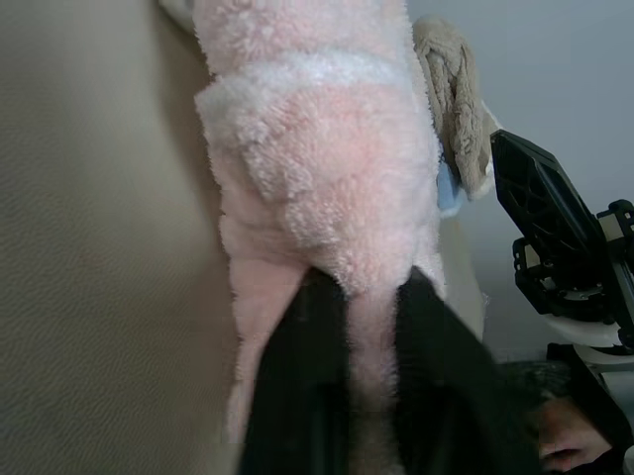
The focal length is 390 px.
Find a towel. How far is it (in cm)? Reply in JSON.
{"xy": [322, 141], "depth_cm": 7.0}
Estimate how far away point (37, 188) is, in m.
0.086
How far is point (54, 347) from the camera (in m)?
0.083
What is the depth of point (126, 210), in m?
0.102
